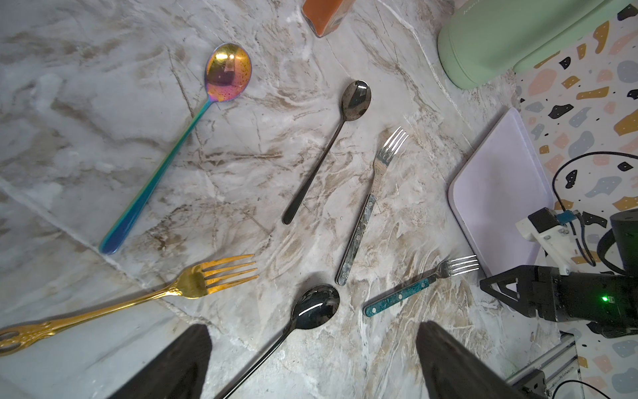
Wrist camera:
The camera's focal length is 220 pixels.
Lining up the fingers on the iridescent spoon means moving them 8.2 centimetres left and 10.1 centimetres up.
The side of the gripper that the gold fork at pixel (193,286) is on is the left.
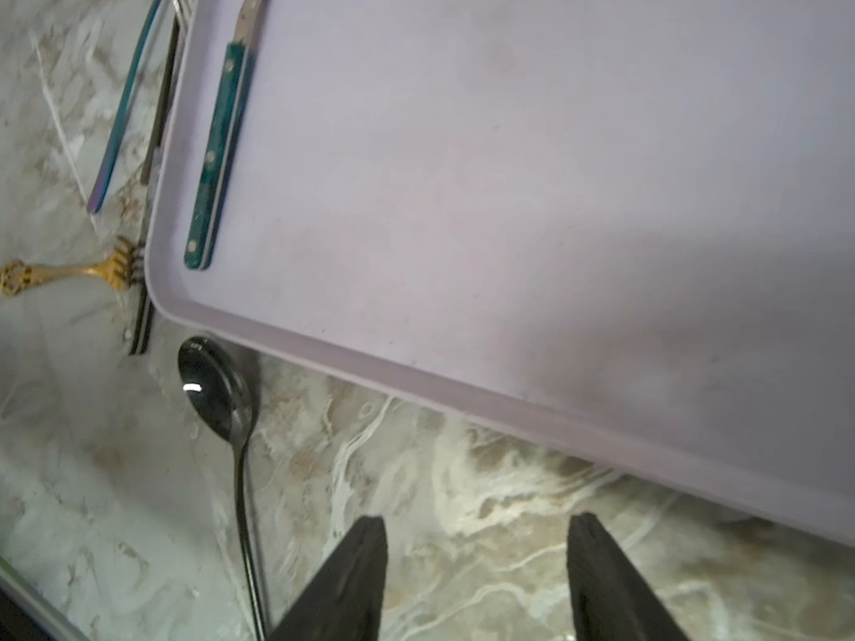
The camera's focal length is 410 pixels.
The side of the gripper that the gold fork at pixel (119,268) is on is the left.
